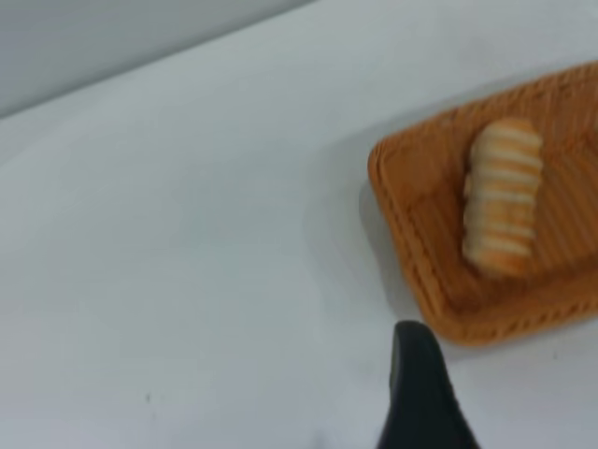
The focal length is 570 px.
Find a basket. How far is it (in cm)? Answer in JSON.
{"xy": [410, 253], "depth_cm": 47.3}
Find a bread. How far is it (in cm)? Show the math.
Position in the image: (503, 208)
Opposite edges: (492, 275), (510, 118)
Apparent size = sqrt((510 - 492)^2 + (275 - 118)^2) = 158 px
True size ≈ 14.6 cm
Depth = focal length * true size / apparent size = 570 * 14.6 / 158 = 52.7 cm
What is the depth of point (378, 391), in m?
0.520
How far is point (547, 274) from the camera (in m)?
0.532
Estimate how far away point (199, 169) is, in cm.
61.4
